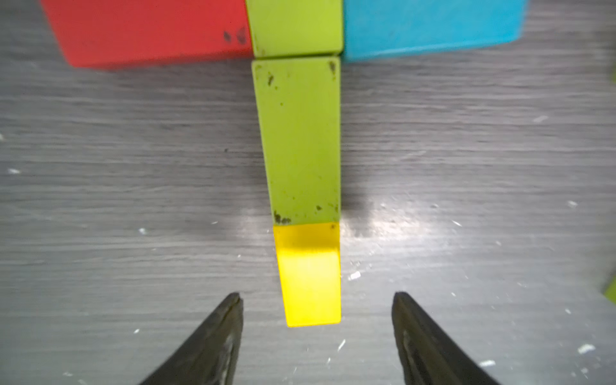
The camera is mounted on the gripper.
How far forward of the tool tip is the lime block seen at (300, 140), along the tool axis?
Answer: I'd say 1.9cm.
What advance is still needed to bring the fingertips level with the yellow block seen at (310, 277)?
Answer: 1.1cm.
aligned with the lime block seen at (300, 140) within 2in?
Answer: nope
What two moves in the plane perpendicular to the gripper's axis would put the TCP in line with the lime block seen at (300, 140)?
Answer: It's 0.5cm left and 6.5cm up.
